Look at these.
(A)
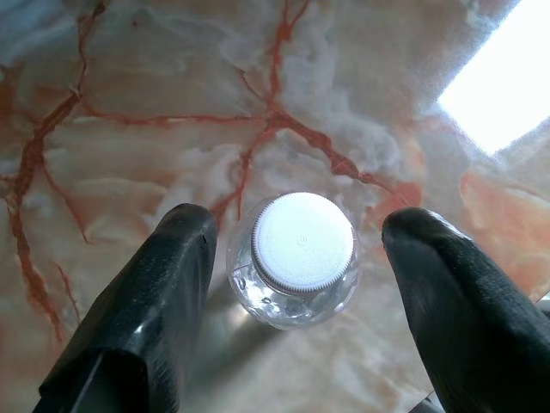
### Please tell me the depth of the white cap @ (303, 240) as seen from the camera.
9.5 cm

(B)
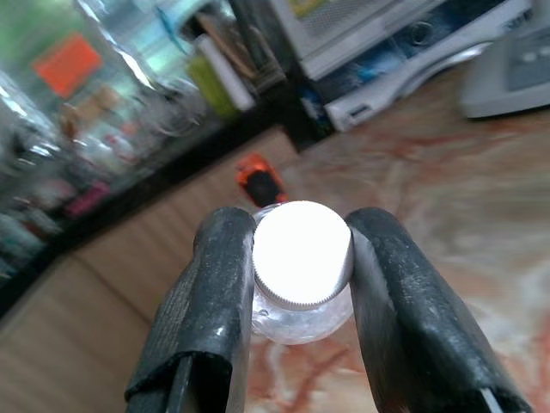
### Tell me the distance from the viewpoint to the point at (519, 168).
38.2 cm

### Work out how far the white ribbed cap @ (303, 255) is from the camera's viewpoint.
9.0 cm

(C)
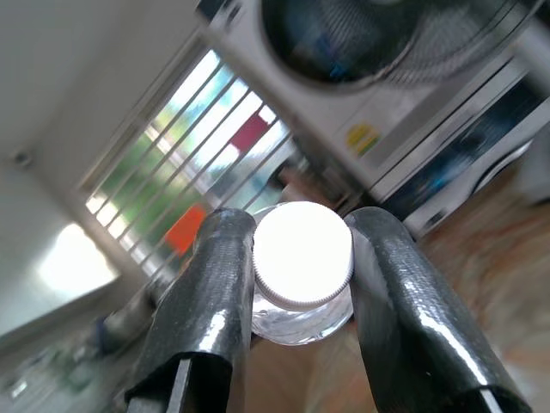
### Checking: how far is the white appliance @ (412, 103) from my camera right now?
93.1 cm

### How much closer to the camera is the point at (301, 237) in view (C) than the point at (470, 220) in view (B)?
26.8 cm

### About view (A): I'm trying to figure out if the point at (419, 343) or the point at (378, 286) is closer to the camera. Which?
the point at (419, 343)

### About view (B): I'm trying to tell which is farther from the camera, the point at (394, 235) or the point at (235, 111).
the point at (235, 111)

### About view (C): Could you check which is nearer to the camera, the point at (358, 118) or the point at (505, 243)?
the point at (505, 243)

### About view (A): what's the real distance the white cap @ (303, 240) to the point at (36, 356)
21.2 cm

